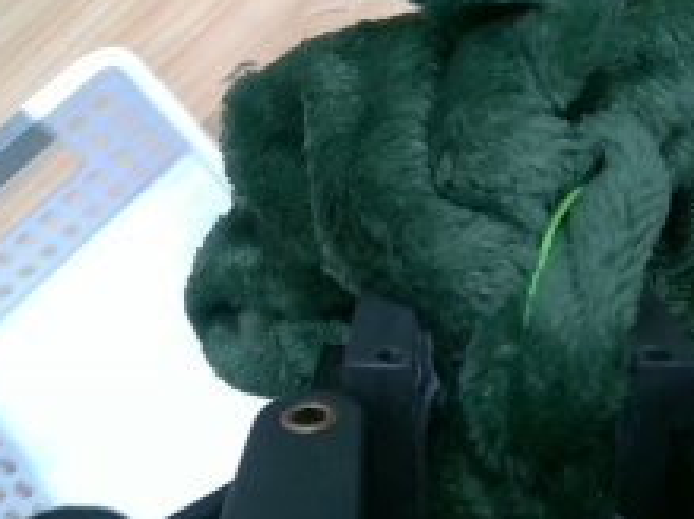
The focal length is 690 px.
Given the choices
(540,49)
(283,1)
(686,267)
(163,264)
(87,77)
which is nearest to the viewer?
(540,49)

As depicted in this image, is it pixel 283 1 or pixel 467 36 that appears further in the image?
pixel 283 1

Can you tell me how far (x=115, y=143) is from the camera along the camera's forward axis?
326 mm

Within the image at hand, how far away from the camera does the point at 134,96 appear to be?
12.15 inches

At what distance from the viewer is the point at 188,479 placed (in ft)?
1.013

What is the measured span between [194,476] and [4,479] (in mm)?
79

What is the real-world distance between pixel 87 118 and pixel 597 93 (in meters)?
0.271

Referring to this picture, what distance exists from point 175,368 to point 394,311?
25.9cm

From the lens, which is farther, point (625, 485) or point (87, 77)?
point (87, 77)

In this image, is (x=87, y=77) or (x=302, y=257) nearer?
(x=302, y=257)

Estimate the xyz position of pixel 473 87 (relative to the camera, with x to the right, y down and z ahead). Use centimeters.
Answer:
(1.4, -2.0, 7.7)

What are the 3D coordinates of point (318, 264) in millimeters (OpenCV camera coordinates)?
(-4, 1, 100)

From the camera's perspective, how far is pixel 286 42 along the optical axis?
36.8cm

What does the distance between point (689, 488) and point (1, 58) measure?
43.3 cm

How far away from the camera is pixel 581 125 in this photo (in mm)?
76

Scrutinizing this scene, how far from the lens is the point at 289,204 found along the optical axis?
99 millimetres

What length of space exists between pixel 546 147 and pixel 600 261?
0.014 metres

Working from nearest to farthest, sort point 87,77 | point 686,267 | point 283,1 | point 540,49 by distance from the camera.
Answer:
point 540,49, point 686,267, point 87,77, point 283,1

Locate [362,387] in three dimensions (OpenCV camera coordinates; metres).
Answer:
(0.002, 0.014, 0.075)

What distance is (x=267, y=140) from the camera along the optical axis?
10.0cm

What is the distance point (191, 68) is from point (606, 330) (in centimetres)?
34.0

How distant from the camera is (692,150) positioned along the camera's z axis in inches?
3.35

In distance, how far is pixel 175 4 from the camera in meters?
0.392
